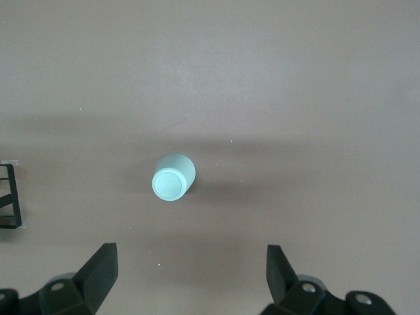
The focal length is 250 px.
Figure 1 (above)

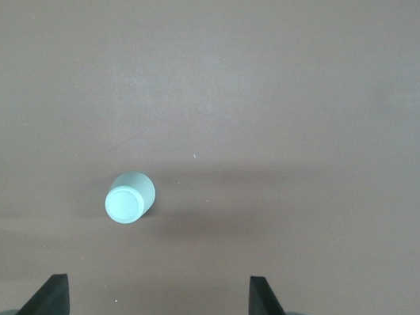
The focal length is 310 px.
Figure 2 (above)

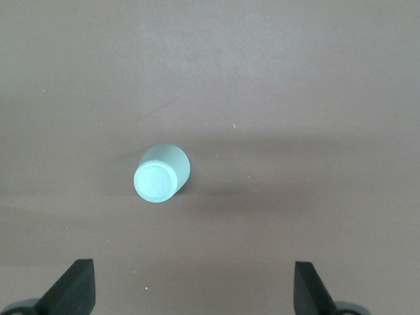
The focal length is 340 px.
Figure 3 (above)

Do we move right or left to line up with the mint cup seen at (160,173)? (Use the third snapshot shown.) left
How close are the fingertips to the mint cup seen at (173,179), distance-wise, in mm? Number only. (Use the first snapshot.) 246
